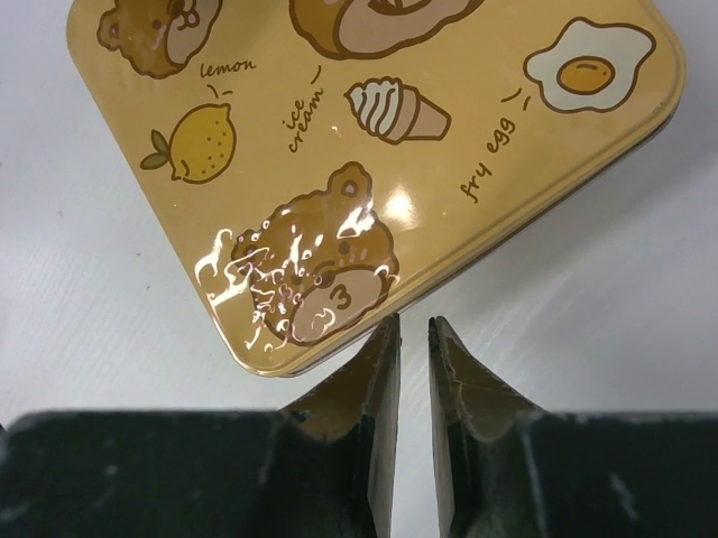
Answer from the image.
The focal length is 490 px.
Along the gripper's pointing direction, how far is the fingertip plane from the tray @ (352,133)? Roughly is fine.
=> Roughly 7 centimeters.
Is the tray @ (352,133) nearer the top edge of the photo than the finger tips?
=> Yes.
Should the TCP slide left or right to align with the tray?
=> Left.
